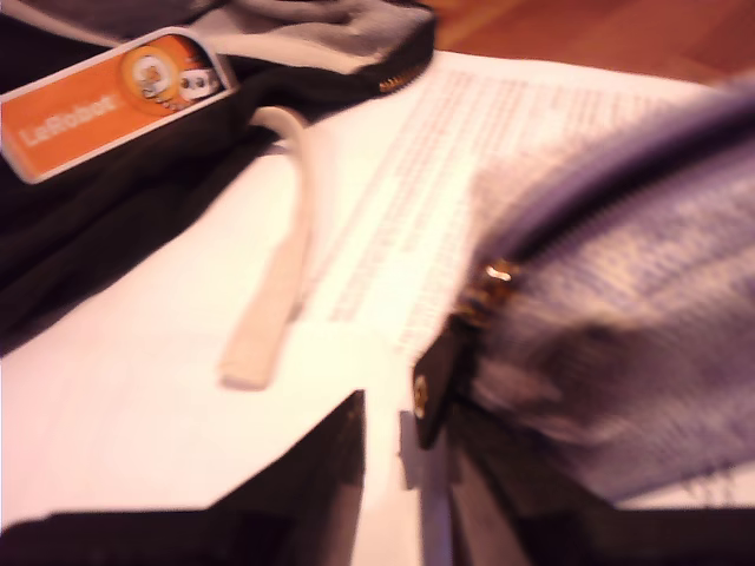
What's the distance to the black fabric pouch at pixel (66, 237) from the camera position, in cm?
18.3 cm
